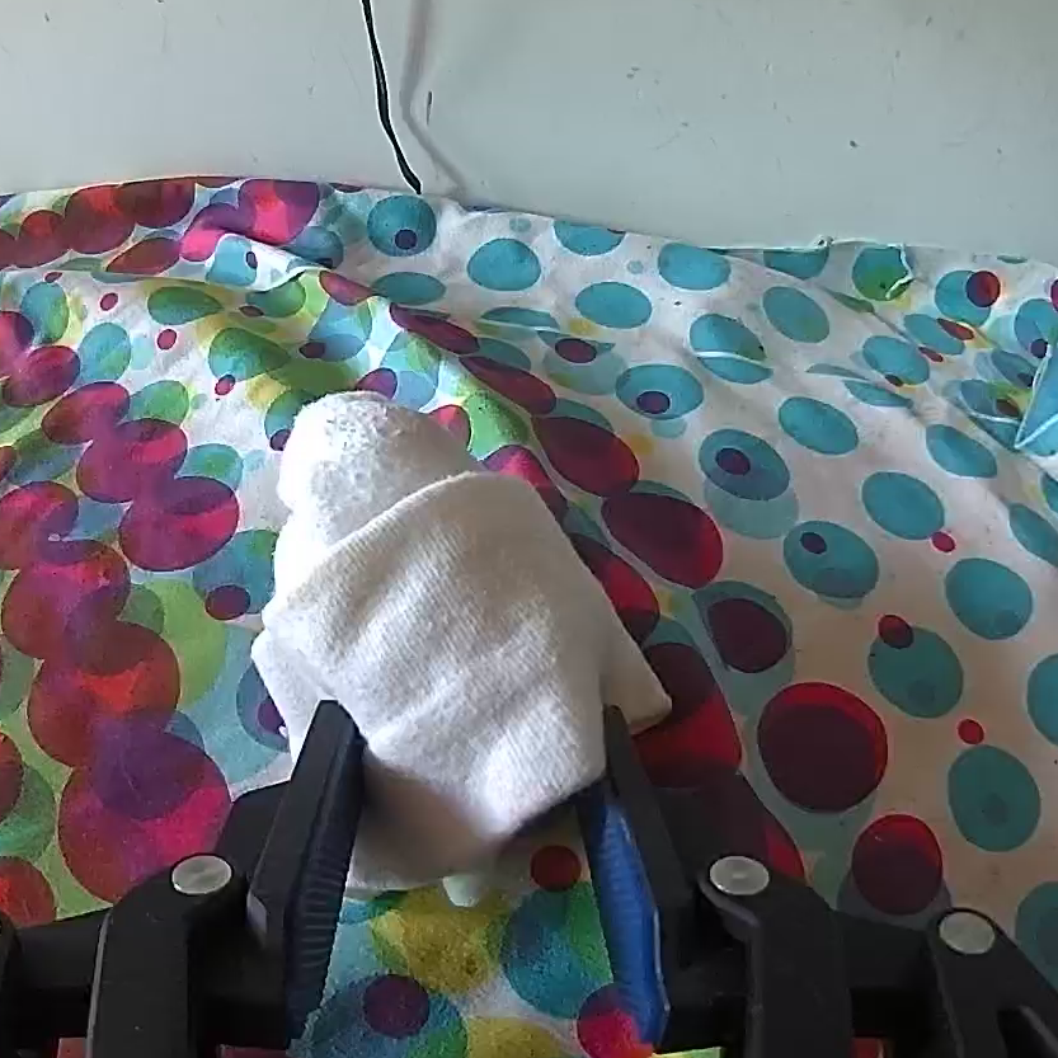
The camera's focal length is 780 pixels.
Prompt: Would you mind estimating how wide the cloth at [437, 605] is in centimeters? Answer in a sentence.
Response: I'd put it at 5.2 cm.

